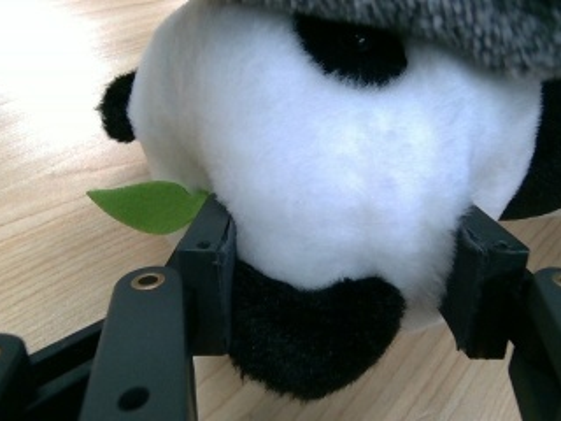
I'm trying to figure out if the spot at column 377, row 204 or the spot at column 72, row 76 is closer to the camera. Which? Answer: The spot at column 377, row 204.
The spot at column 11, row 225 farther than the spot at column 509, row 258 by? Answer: 8.2 cm.
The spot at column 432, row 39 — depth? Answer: 7.8 cm.
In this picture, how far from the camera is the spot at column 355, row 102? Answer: 7.8 cm.
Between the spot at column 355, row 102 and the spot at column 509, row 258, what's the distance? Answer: 4.2 cm.
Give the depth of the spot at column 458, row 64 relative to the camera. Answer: 7.7 cm.
